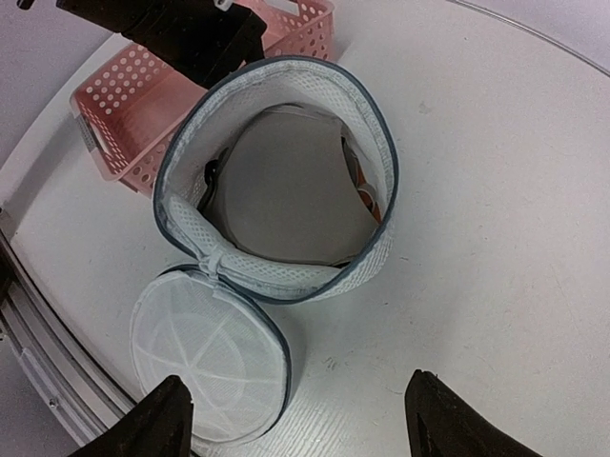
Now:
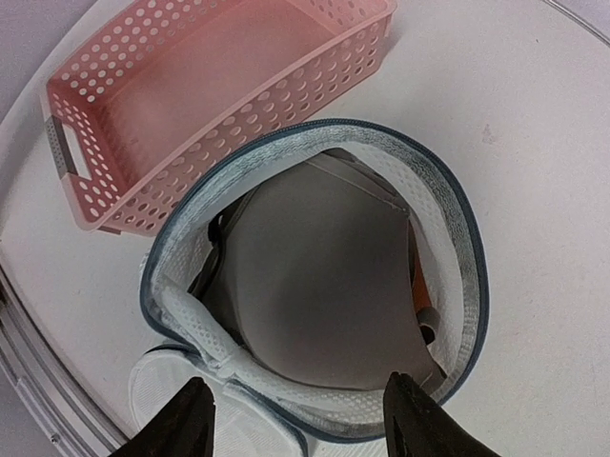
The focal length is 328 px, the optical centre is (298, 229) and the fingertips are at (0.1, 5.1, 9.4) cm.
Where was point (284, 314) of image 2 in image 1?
[261, 211]
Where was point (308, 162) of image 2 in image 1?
[273, 111]
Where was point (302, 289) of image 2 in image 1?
[274, 191]
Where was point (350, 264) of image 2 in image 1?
[307, 168]
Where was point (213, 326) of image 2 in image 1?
[207, 224]
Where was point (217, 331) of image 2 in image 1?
[210, 228]
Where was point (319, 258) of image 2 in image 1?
[285, 168]
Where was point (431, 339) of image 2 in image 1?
[371, 206]
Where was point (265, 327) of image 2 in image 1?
[247, 223]
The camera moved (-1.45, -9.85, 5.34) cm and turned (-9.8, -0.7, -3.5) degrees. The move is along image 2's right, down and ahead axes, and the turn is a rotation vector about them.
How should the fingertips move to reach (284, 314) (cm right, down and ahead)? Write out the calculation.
In image 1: (261, 211)
Lens distortion: small
Without the rotation = (261, 211) rotated by (9.8, 0.7, 3.5) degrees = (267, 152)
Disparity in y = 152 - 314 = -162 px
Pixels from centre = 152 - 229 = -77 px
Depth = (focal length × move down - pixels from centre × move ahead) / disparity = (328 × (-9.85) - (-77) × 5.34) / (-162) = (-3230.8 - (-411.18)) / (-162) = -2819.62 / (-162) = 17.4 cm
Right of the camera = (x - centre x) × depth / focal length = (284 - 298) × 17.4 / 328 = -0.7 cm
Down from the camera = (y - centre y) × depth / focal length = (314 - 229) × 17.4 / 328 = 4.5 cm
Offset = (right, down, depth) - fingertips = (-0.7, 4.5, 17.4) - (0.1, 5.1, 9.4) = (-0.8, -0.6, 8.0) cm
Between the fingers? no
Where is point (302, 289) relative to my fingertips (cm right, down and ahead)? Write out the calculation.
In image 1: (274, 191)
Lens distortion: small
Without the rotation = (274, 191) rotated by (9.8, 0.7, 3.5) degrees = (281, 131)
Disparity in y = 131 - 289 = -158 px
Pixels from centre = 131 - 229 = -98 px
Depth = (focal length × move down - pixels from centre × move ahead) / disparity = (328 × (-9.85) - (-98) × 5.34) / (-158) = (-3230.8 - (-523.32)) / (-158) = -2707.48 / (-158) = 17.1 cm
Right of the camera = (x - centre x) × depth / focal length = (302 - 298) × 17.1 / 328 = 0.2 cm
Down from the camera = (y - centre y) × depth / focal length = (289 - 229) × 17.1 / 328 = 3.1 cm
Offset = (right, down, depth) - fingertips = (0.2, 3.1, 17.1) - (0.1, 5.1, 9.4) = (0.1, -2.0, 7.7) cm
Between the fingers? no
